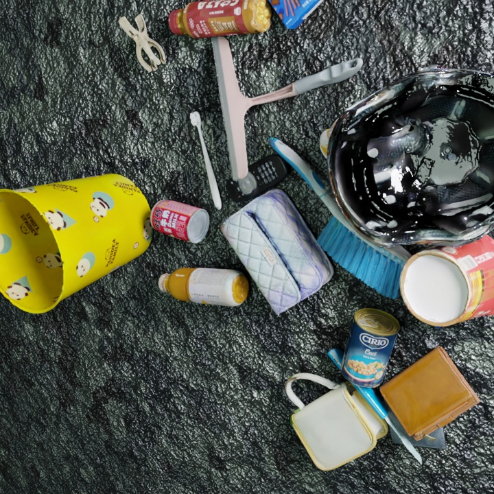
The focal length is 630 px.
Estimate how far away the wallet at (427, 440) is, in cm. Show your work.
Edge pixels: (387, 416), (445, 438)
Physical span ≈ 10.5 cm
Span in the image = √((445 - 387)² + (438 - 416)²) = 62 px
Depth = focal length × physical span / span in the image = 630 × 10.5 / 62 = 106.7 cm
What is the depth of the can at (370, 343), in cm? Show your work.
Edge pixels: (379, 309), (359, 386)
Physical span ≈ 13.1 cm
Span in the image = √((379 - 359)² + (386 - 309)²) = 80 px
Depth = focal length × physical span / span in the image = 630 × 13.1 / 80 = 103.2 cm
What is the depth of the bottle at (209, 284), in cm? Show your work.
Edge pixels: (158, 283), (248, 289)
Physical span ≈ 17.3 cm
Span in the image = √((248 - 158)² + (289 - 283)²) = 90 px
Depth = focal length × physical span / span in the image = 630 × 17.3 / 90 = 121.1 cm
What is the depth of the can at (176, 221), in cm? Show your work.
Edge pixels: (150, 212), (209, 228)
Physical span ≈ 11.3 cm
Span in the image = √((209 - 150)² + (228 - 212)²) = 61 px
Depth = focal length × physical span / span in the image = 630 × 11.3 / 61 = 116.7 cm
